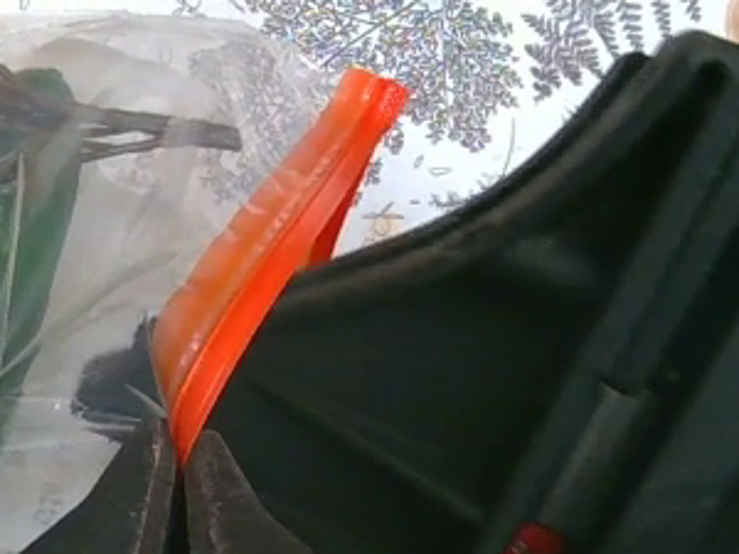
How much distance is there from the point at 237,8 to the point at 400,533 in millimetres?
198

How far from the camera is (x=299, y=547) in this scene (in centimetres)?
9.4

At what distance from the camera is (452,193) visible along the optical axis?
1.166 ft

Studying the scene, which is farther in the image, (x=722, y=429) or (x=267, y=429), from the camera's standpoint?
(x=267, y=429)

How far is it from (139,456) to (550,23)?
0.309 m

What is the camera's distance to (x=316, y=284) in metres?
0.167

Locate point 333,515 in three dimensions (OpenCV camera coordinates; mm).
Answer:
(-6, 42, 171)

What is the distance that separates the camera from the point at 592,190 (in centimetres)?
14.9

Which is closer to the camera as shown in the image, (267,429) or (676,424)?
(676,424)

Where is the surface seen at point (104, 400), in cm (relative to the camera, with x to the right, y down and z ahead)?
(-4.9, 2.3, 17.4)

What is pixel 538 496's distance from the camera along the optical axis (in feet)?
0.501

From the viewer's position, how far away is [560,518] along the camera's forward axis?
0.155 m

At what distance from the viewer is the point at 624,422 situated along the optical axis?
15.1 centimetres

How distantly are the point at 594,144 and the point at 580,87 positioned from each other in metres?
0.262

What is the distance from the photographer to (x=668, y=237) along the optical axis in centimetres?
14.3

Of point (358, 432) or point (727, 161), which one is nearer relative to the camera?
point (727, 161)

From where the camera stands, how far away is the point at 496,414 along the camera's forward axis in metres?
0.163

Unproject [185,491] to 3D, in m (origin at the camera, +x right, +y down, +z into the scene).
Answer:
(-0.022, 0.026, 0.112)

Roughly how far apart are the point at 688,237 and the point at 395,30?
22.1 cm

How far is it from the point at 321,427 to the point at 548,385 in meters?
0.038

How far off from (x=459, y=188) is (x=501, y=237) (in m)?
0.207
